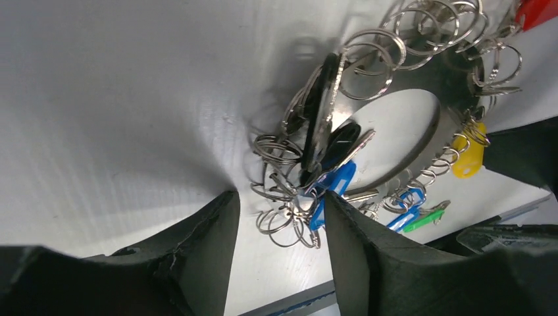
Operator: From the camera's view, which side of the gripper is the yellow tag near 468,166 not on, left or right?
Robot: left
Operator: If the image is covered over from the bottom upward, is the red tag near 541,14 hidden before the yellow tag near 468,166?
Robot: no
